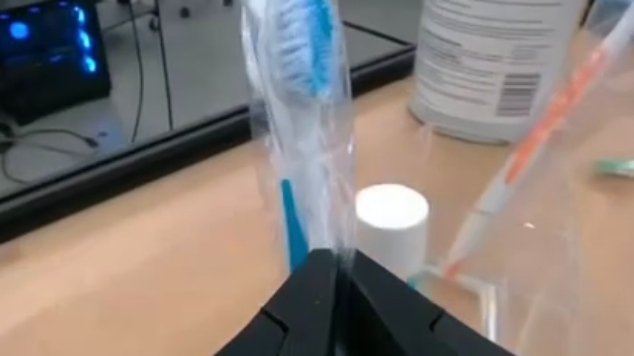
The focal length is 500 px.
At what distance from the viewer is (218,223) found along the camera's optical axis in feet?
0.937

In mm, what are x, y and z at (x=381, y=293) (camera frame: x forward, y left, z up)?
(84, -10, -19)

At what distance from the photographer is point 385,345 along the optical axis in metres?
0.074

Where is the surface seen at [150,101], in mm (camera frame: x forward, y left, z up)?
(2303, 780, 359)

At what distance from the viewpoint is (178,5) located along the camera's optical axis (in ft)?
11.620

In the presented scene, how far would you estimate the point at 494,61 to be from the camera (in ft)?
1.095

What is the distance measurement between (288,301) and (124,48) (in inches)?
122.07

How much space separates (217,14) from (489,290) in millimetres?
3464

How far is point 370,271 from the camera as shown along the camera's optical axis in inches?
3.68

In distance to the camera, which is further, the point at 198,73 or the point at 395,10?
the point at 395,10

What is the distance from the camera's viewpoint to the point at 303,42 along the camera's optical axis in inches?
4.40

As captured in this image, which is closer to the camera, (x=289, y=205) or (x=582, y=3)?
(x=289, y=205)

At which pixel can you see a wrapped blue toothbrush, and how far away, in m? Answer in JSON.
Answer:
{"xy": [299, 27], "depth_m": 0.111}

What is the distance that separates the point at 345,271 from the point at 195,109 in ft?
7.382

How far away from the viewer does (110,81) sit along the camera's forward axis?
7.779 ft

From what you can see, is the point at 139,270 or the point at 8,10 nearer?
the point at 139,270

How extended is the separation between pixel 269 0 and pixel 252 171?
0.226 m

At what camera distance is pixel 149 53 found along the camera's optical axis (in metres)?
2.812
